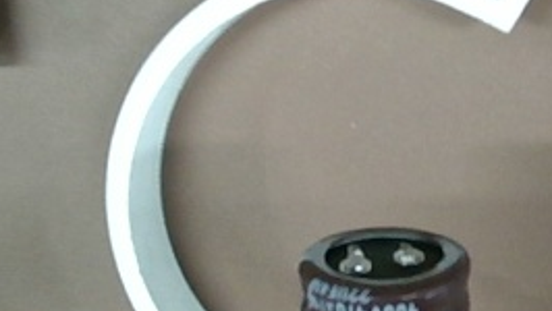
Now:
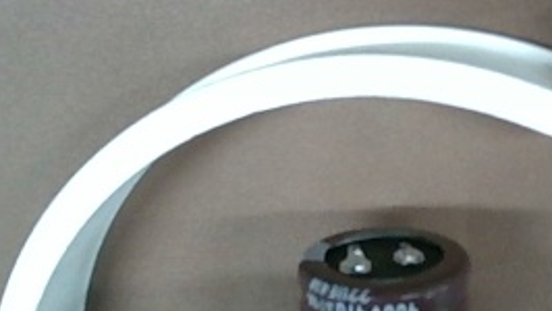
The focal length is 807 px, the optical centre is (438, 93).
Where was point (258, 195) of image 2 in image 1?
[287, 59]
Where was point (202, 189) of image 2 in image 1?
[251, 53]
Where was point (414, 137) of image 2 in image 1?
[389, 25]
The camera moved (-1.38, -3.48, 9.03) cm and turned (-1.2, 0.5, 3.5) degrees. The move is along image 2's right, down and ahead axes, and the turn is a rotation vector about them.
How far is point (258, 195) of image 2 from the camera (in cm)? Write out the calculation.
Match in image 1: (287, 59)
Lens distortion: small
With the camera's turn undone = (287, 59) rotated by (1.2, -0.5, -3.5) degrees = (277, 52)
Disparity in y = 52 − 195 = -143 px
Pixels from centre = 52 − 93 = -41 px
Depth = (focal length × move down − pixels from centre × move ahead) / disparity = (807 × (-3.48) − (-41) × 9.03) / (-143) = (-2808.36 − (-370.23)) / (-143) = -2438.13 / (-143) = 17.0 cm
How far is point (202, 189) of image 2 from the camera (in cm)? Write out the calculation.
Match in image 1: (251, 53)
Lens distortion: small
With the camera's turn undone = (251, 53) rotated by (1.2, -0.5, -3.5) degrees = (241, 48)
Disparity in y = 48 − 189 = -141 px
Pixels from centre = 48 − 93 = -45 px
Depth = (focal length × move down − pixels from centre × move ahead) / disparity = (807 × (-3.48) − (-45) × 9.03) / (-141) = (-2808.36 − (-406.35)) / (-141) = -2402.01 / (-141) = 17.0 cm
